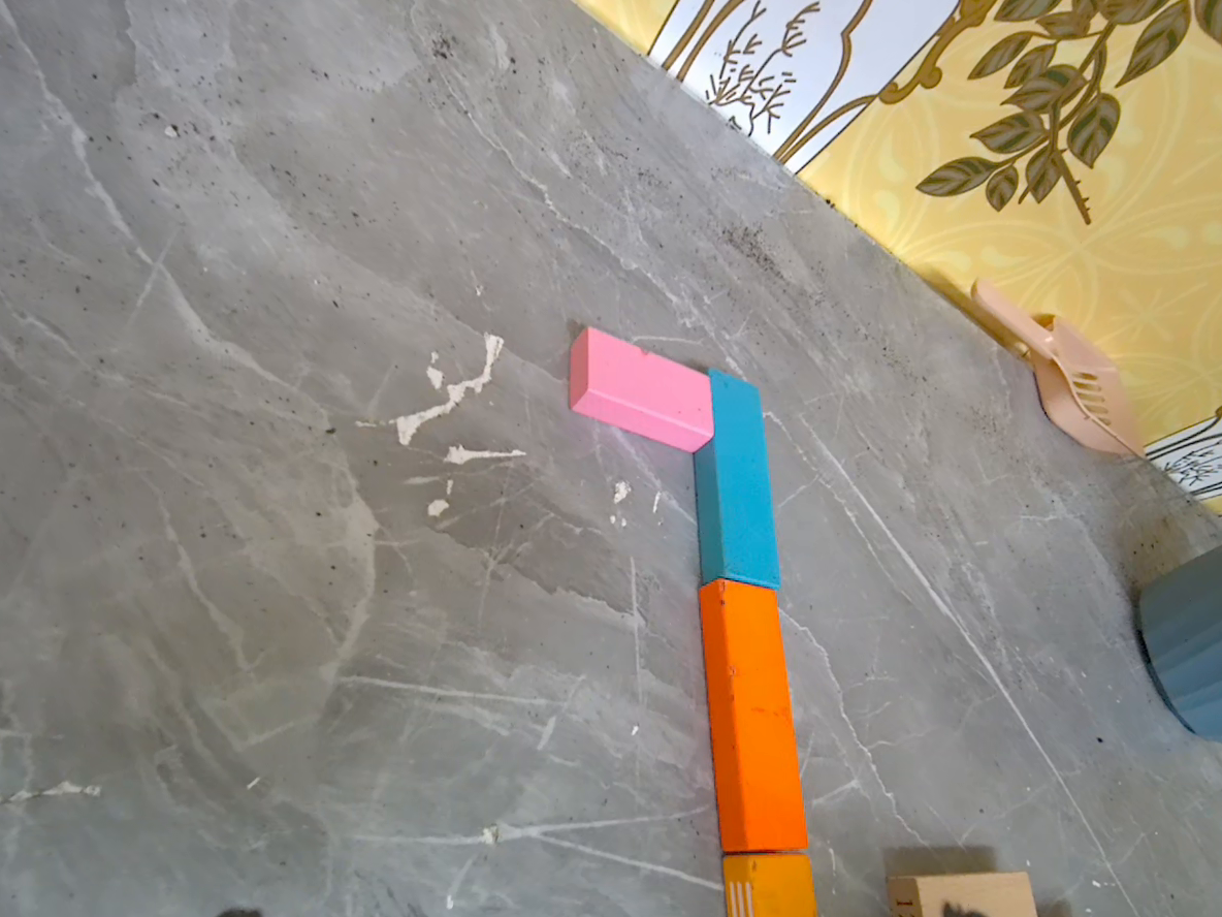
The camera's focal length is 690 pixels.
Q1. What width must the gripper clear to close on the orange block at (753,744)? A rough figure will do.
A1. around 3 cm

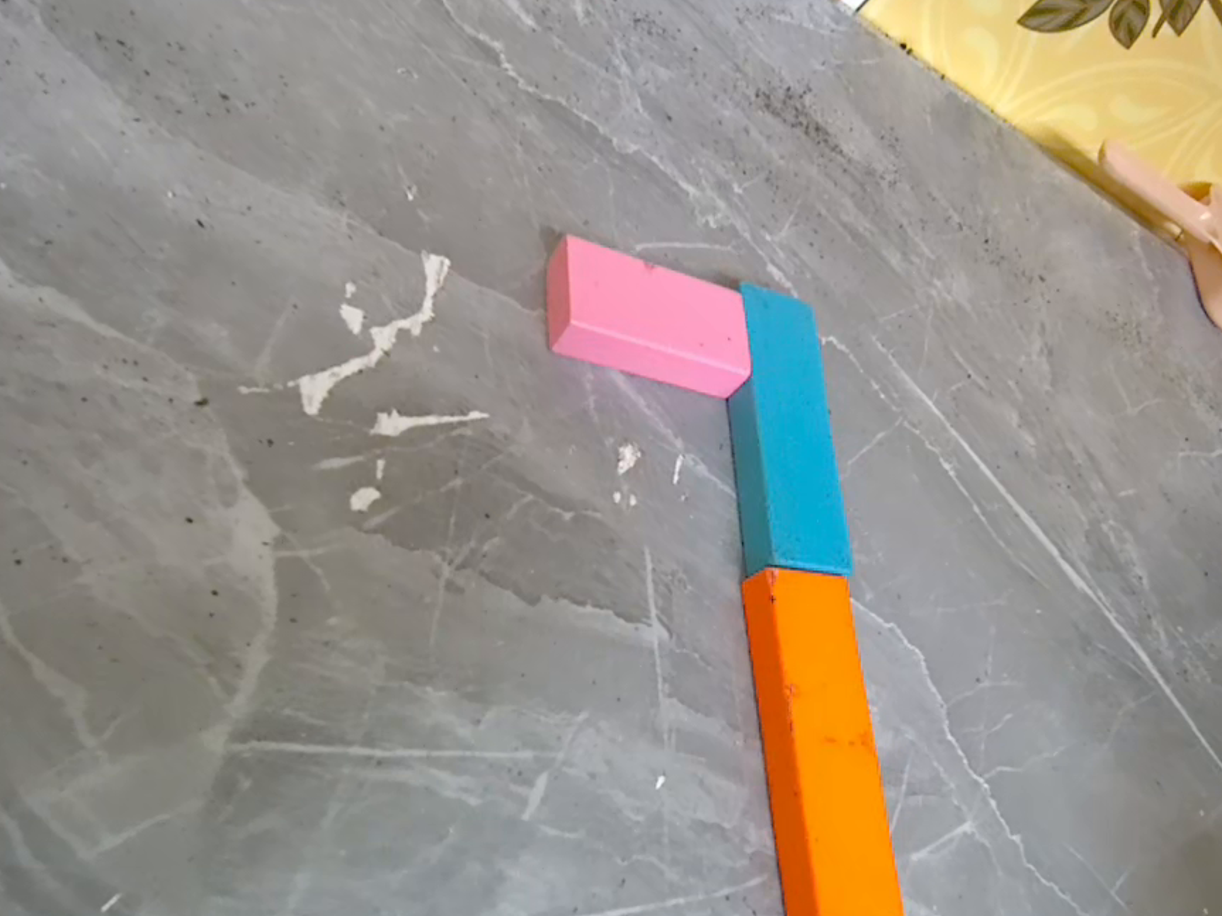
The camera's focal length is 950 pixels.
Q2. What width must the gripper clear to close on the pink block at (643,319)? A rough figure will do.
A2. around 3 cm

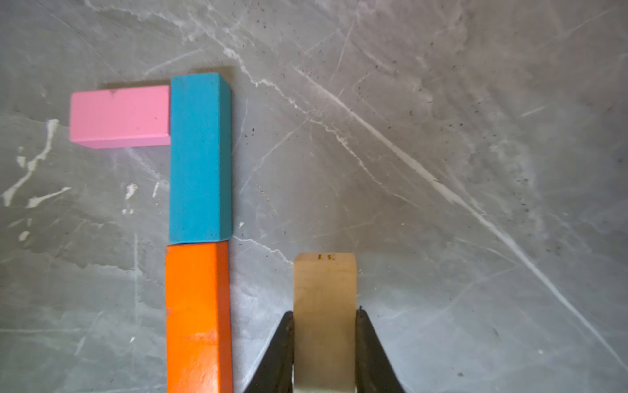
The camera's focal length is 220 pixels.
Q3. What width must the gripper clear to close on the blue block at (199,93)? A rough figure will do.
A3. around 3 cm

